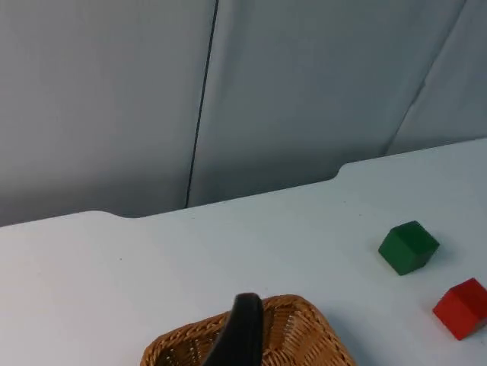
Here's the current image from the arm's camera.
Prompt: Teleop here, how wide is the green cube at [408, 247] so I can set the jaws (cm)?
Response: 6.9 centimetres

Prompt: Where along the depth axis is the green cube at [408, 247], counting from the camera (cm)?
Response: 64.3 centimetres

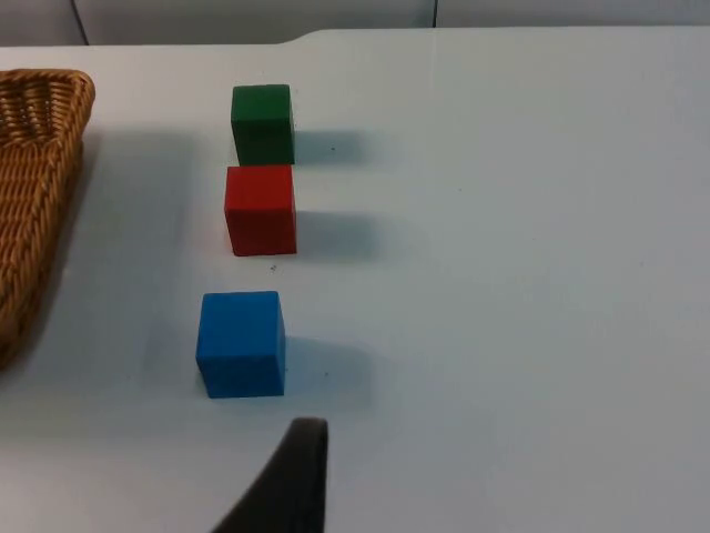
Prompt: Where along the depth axis is the green cube at [262, 117], counting from the camera (cm)?
Response: 57.8 centimetres

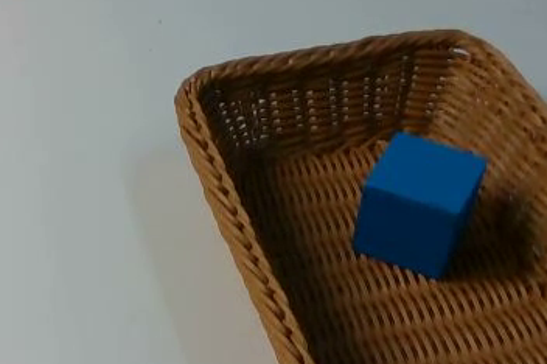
Prompt: Where along the depth axis is the blue cube at [420, 192], counting from the camera (cm)?
Response: 49.7 centimetres

